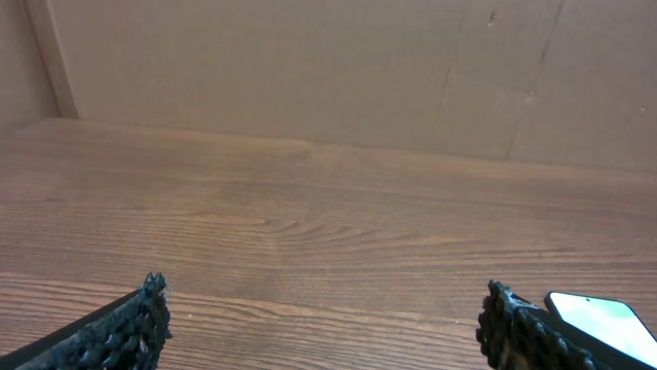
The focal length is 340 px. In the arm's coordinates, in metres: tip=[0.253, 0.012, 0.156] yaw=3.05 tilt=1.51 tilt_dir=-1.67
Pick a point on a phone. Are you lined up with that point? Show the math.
Phone: at (601, 317)
Going straight down, the gripper lands: below the picture
Offset right in the picture ~ 0.264 m
Offset up in the picture ~ 0.136 m
Picture right, in the arm's axes = (cos(yaw), sin(yaw)) = (cos(3.05), sin(3.05)) = (-0.996, 0.091)
Picture up, in the arm's axes = (-sin(yaw), cos(yaw)) = (-0.091, -0.996)
Move = offset right * picture right + offset up * picture up = 0.264 * (-0.996, 0.091) + 0.136 * (-0.091, -0.996) = (-0.275, -0.111) m
Target = tip + move = (0.253, 0.012) + (-0.275, -0.111) = (-0.022, -0.099) m
Distance to move = sqrt((-0.275)**2 + (-0.111)**2) = 0.297 m
Lined up (within 0.02 m)? 0.297 >= 0.02, so no
